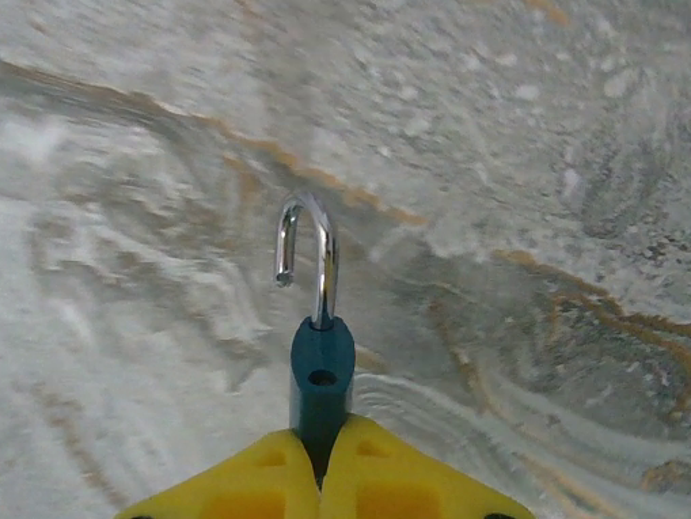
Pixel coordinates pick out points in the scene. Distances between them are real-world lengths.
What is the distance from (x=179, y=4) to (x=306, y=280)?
0.083 m

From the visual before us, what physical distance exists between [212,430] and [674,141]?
133 millimetres

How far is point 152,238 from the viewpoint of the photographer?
0.510ft

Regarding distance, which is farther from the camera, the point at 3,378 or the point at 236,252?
the point at 3,378

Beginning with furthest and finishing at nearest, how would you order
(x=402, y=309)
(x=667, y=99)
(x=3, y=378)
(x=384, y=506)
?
(x=3, y=378), (x=402, y=309), (x=667, y=99), (x=384, y=506)

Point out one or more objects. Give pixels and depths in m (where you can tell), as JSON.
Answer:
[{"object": "padlock", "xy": [322, 370], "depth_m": 0.088}, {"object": "silver shackle", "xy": [312, 249]}]

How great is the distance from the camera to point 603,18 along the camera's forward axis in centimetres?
9.8

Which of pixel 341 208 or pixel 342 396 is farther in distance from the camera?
pixel 341 208

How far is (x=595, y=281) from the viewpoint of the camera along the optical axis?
10.4 cm

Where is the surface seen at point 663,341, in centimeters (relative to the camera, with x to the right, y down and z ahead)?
(5.8, 1.5, 10.0)

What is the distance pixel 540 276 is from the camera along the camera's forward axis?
0.356ft

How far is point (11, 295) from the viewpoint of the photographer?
0.628 ft

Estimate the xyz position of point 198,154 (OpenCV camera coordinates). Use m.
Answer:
(-0.041, -0.029, 0.144)

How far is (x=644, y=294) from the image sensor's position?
101 millimetres

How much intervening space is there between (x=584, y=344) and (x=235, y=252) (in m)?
0.086

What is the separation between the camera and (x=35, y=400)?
0.630 ft

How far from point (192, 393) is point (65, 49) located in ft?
0.380

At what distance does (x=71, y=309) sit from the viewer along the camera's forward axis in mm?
176
